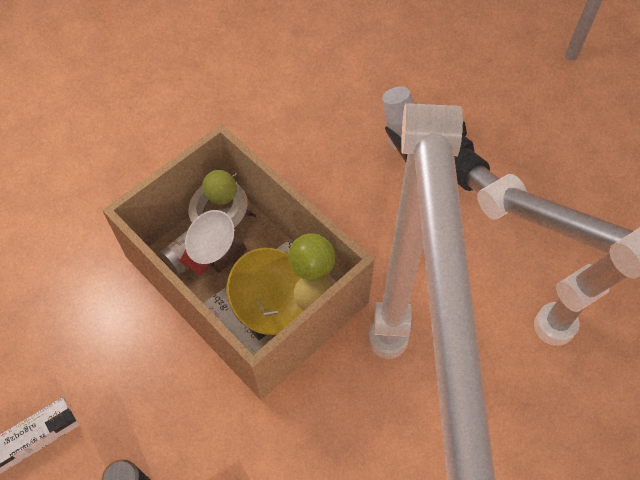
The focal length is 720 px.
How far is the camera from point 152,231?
4.392 ft

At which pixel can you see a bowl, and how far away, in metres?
(266, 286), 1.273 metres

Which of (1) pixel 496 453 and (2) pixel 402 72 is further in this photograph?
(2) pixel 402 72

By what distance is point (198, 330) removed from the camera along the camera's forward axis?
4.112 ft

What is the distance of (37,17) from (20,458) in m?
1.006

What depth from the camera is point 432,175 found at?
0.716 meters

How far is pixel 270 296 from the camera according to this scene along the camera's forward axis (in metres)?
1.271

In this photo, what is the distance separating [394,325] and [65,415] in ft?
1.809

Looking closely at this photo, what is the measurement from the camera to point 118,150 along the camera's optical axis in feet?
4.846

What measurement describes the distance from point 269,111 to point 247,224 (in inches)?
10.96

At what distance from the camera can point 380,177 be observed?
144.2cm

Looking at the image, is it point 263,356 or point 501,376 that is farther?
point 501,376

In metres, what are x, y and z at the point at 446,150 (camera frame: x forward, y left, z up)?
(0.729, -0.127, 0.090)

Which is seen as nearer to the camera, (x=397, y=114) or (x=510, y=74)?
(x=397, y=114)

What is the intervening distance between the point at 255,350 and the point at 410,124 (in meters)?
0.622

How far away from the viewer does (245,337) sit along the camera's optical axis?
1.248 metres

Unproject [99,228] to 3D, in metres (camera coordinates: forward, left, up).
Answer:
(1.388, 0.422, 0.022)

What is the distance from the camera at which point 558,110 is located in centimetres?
152.1
